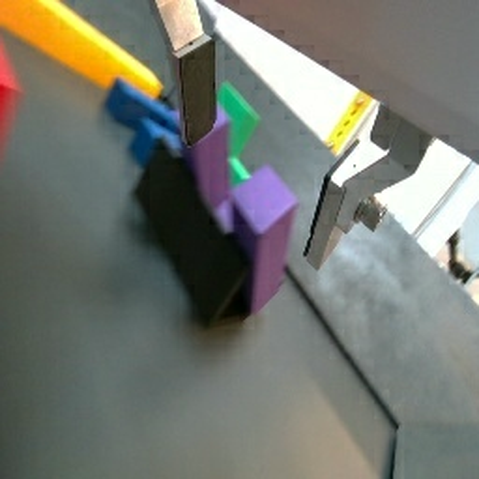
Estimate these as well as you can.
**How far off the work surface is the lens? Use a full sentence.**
The camera is 4.4 inches above the work surface.

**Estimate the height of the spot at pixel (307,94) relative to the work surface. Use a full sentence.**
The spot at pixel (307,94) is 7.2 inches above the work surface.

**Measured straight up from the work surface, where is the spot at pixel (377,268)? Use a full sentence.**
The spot at pixel (377,268) is 3.3 inches above the work surface.

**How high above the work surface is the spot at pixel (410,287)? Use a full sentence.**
The spot at pixel (410,287) is 3.9 inches above the work surface.

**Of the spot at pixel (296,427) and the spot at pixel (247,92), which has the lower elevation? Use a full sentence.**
Of the spot at pixel (296,427) and the spot at pixel (247,92), the spot at pixel (296,427) is lower.

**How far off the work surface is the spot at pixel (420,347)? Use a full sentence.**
The spot at pixel (420,347) is 2.6 inches above the work surface.

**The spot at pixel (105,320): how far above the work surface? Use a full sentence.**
Relative to the work surface, the height of the spot at pixel (105,320) is 0.0 inches.

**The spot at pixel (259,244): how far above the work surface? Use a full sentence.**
Measured up from the work surface, the spot at pixel (259,244) is at 2.6 inches.

